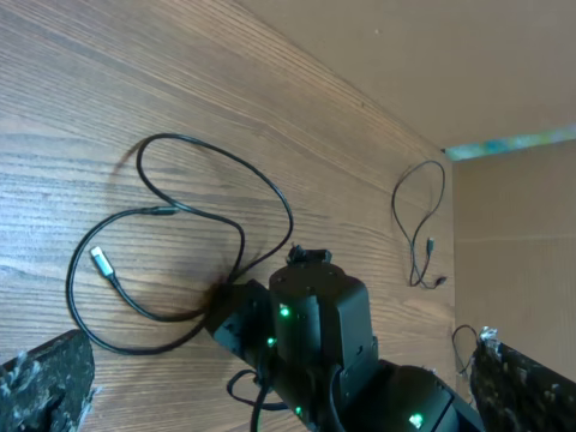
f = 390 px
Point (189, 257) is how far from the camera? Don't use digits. forty-four centimetres
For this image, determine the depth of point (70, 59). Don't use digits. thirty-seven centimetres
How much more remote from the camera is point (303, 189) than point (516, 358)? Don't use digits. fifty-one centimetres
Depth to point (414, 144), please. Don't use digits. eighty-seven centimetres
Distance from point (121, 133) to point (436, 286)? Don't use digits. seventy-four centimetres
